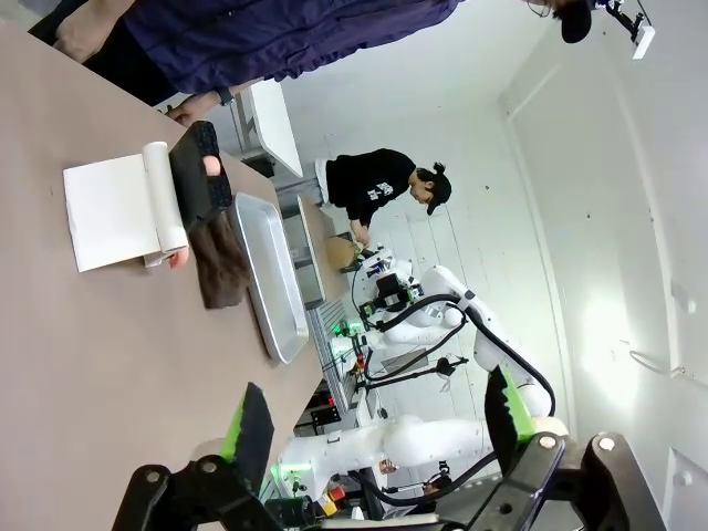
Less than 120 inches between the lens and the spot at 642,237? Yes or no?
Yes

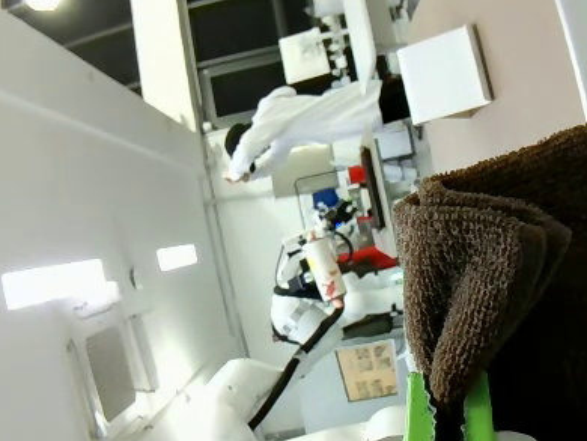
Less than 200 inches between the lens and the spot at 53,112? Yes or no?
Yes

